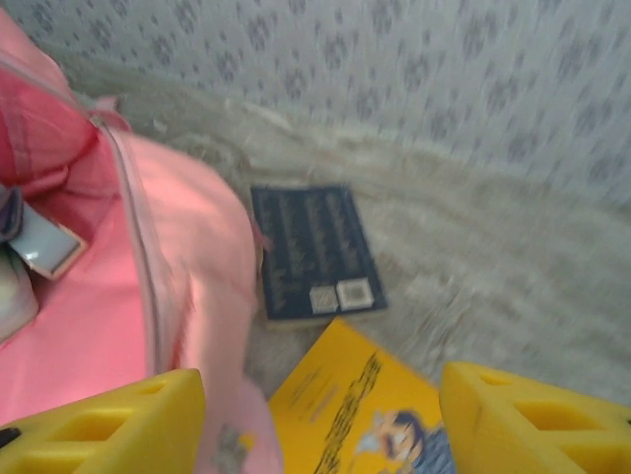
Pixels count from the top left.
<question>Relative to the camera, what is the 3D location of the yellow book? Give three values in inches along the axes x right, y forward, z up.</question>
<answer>(1.7, 13.3, -5.8)</answer>
